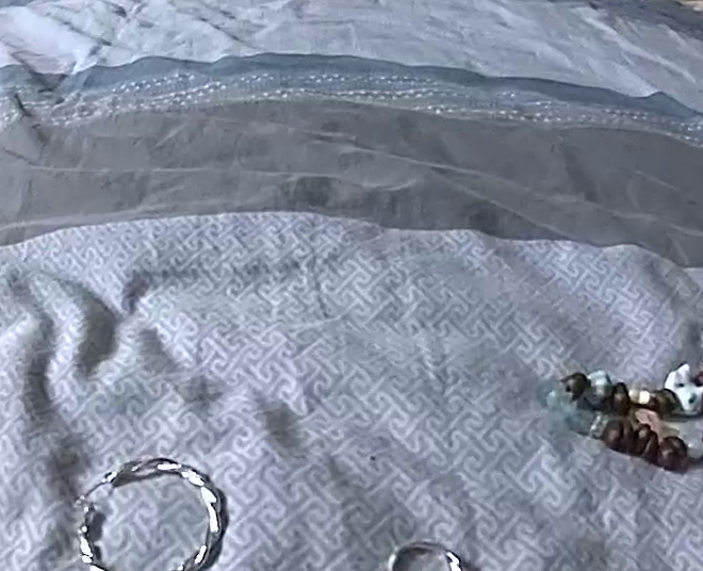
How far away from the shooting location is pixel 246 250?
0.841 ft

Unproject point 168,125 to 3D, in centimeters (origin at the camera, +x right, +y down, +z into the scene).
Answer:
(-10.4, -9.6, 36.1)

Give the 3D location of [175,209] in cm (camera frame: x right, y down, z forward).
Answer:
(-7.6, -3.6, 28.0)

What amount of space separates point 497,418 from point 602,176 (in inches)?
7.85

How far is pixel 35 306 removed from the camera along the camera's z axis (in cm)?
22.9

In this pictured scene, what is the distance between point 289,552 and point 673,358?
0.162m

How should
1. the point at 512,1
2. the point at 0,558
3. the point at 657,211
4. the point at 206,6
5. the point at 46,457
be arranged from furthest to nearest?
the point at 512,1 > the point at 206,6 > the point at 657,211 > the point at 46,457 > the point at 0,558

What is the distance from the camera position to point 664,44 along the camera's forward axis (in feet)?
2.201

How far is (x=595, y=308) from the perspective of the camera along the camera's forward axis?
24.7 centimetres

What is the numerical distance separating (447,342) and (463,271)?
42 millimetres

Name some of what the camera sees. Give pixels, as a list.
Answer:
- twisted silver bangle (152,529)
- beaded bracelet (659,417)

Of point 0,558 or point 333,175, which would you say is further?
point 333,175

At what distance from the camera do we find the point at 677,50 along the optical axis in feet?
2.150

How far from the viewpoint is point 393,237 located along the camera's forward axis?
0.876 ft

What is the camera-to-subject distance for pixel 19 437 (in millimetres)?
180

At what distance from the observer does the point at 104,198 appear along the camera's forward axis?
0.293 m

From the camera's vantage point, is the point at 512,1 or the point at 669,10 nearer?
the point at 512,1

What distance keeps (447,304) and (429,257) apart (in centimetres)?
2.8
